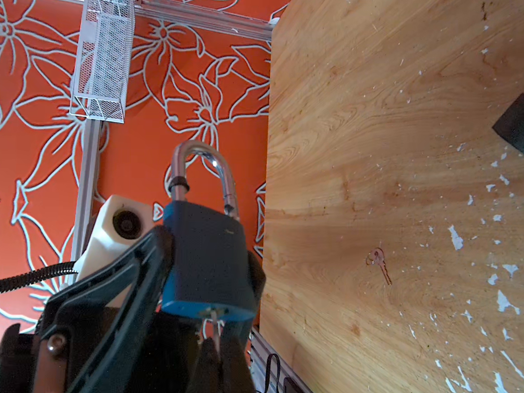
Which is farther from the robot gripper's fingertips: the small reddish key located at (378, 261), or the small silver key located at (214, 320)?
small reddish key
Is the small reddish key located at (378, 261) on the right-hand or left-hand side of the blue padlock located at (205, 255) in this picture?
right
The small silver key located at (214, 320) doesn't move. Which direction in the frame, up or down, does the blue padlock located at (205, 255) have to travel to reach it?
down
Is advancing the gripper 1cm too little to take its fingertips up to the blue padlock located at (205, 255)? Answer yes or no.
Yes.
